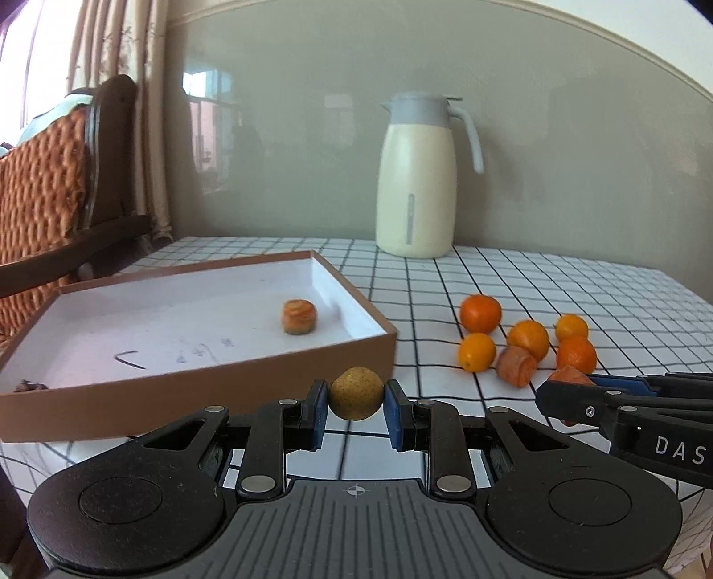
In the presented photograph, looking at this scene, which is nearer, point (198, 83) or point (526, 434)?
point (526, 434)

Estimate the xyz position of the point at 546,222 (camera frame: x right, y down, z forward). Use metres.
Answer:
(0.392, -0.177, 0.594)

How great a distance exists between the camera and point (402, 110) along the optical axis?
44.5 cm

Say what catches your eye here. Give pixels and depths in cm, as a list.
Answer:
- small round yellow-brown fruit (357, 392): 13.6 cm

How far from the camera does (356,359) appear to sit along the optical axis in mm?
214

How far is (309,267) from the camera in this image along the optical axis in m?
0.391

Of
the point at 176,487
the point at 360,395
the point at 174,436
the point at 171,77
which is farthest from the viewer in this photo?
the point at 171,77

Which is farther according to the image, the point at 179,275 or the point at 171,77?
the point at 171,77

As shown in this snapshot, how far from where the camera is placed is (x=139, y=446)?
0.213ft

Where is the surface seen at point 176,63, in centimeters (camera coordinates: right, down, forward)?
(-40.8, -55.7, 51.9)

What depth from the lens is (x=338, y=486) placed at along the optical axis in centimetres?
6.1

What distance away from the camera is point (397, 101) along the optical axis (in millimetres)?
445

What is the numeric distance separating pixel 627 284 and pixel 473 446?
59.2 cm

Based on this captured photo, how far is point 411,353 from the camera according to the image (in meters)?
0.281

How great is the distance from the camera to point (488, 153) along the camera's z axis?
21.98 inches

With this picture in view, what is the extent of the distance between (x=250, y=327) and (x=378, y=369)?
0.144 m

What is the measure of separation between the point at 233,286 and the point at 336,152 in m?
0.370

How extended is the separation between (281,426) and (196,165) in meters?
0.718
